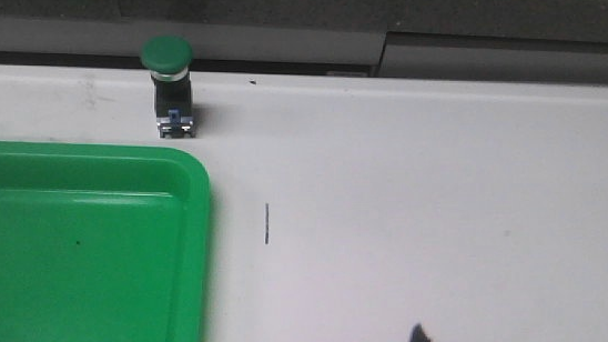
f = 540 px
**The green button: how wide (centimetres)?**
3.7

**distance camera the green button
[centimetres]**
40.5

